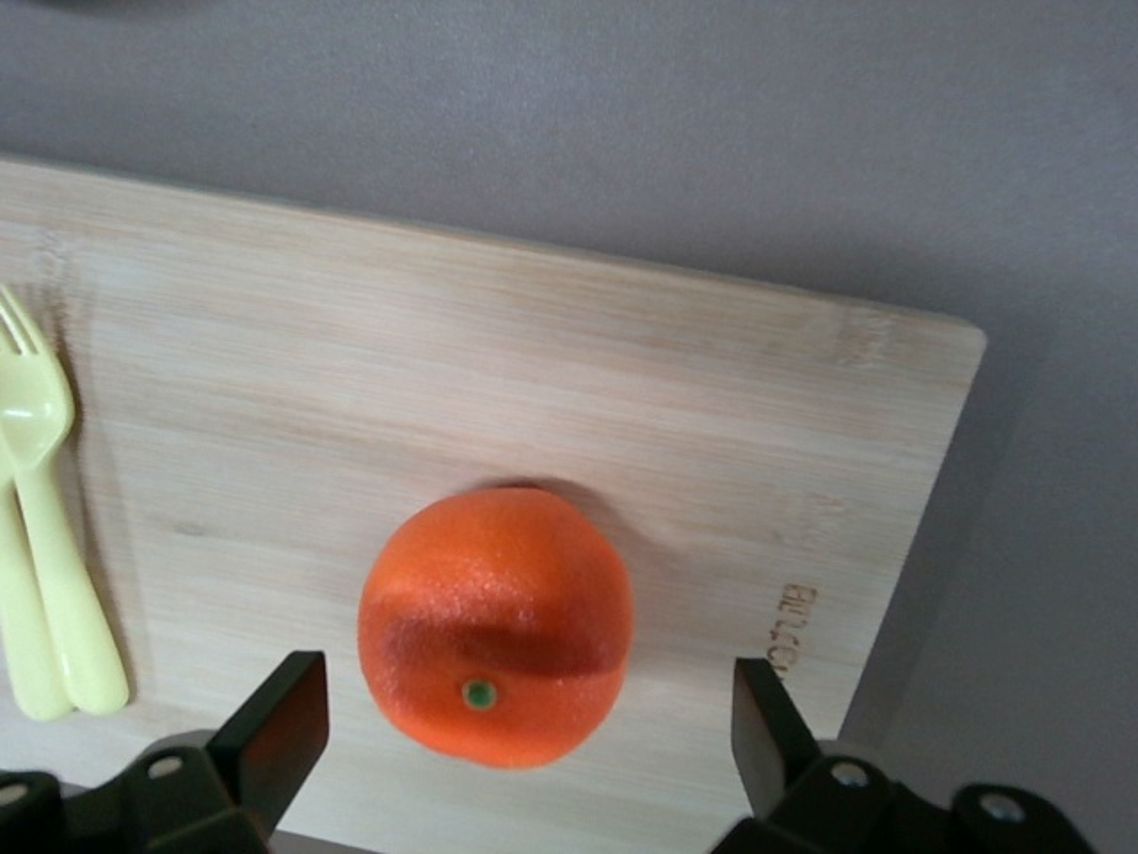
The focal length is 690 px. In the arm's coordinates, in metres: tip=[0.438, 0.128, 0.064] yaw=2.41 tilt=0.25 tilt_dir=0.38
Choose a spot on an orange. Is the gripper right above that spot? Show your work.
Orange: pixel (495, 627)
Going straight down, the gripper lands at: (532, 689)
Gap right in the image ≈ -0.009 m
Gap up in the image ≈ 0.016 m
Image right, in the arm's axes = (cos(yaw), sin(yaw)) = (cos(2.41), sin(2.41)) = (-0.744, 0.668)
Image up, in the arm's axes = (-sin(yaw), cos(yaw)) = (-0.668, -0.744)
Move = gap right × image right + gap up × image up = -0.009 × (-0.744, 0.668) + 0.016 × (-0.668, -0.744) = (-0.004, -0.018) m
New position = tip + move = (0.438, 0.128) + (-0.004, -0.018) = (0.434, 0.110) m
Distance to move = √((-0.004)² + (-0.018)²) = 0.018 m
Lined up (within 0.02 m)? 0.018 < 0.02, so yes
